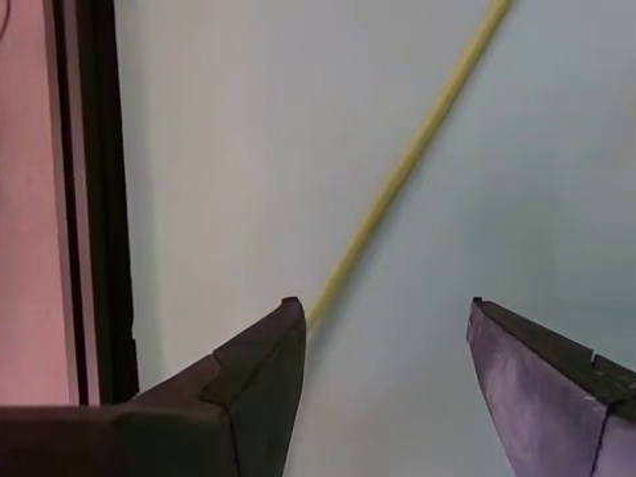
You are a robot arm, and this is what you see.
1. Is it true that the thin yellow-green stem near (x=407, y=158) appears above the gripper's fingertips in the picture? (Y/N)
Y
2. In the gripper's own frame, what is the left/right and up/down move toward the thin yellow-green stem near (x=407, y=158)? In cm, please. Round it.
1 cm to the right; 4 cm up
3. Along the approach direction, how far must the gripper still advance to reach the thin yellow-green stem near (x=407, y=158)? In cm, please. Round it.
3 cm
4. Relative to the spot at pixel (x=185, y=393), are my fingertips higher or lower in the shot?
higher
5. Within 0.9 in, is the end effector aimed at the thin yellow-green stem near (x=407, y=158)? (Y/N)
N
